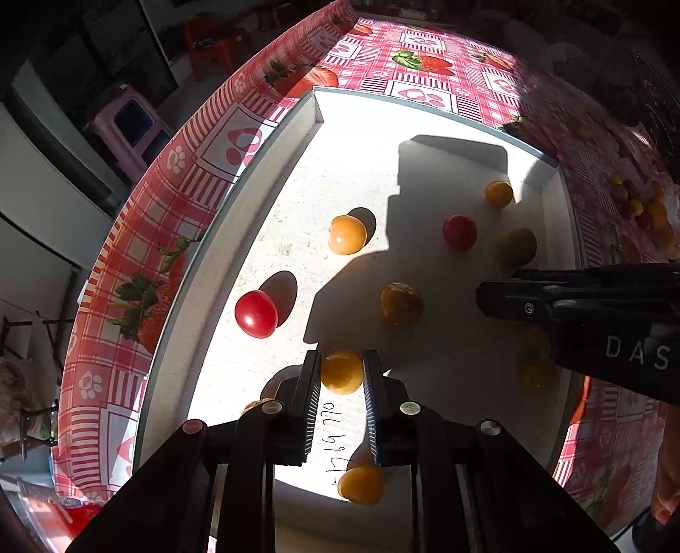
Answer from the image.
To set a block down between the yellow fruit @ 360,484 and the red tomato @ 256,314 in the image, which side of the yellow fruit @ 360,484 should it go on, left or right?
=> Left.
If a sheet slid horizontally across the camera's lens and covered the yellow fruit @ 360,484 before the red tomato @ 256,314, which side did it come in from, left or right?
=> Right.
